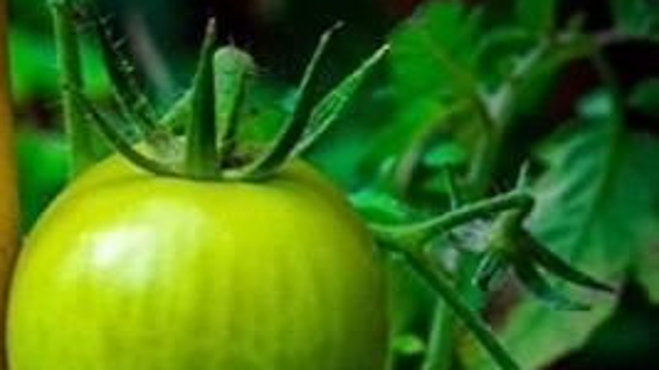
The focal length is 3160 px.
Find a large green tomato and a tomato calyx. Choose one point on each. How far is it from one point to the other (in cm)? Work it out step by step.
Large green tomato: pixel (196, 331), depth ≈ 45.9 cm
Tomato calyx: pixel (211, 109), depth ≈ 46.4 cm
Difference in the image plane ≈ 3.3 cm
Depth difference = 46.4 - 45.9 = 0.5 cm
Distance = √(difference in the image plane² + depth difference²) = √(3.3² + 0.5²) = 3.3 cm
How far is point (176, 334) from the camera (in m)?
0.459
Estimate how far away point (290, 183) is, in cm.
46.9
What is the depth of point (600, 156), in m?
0.652
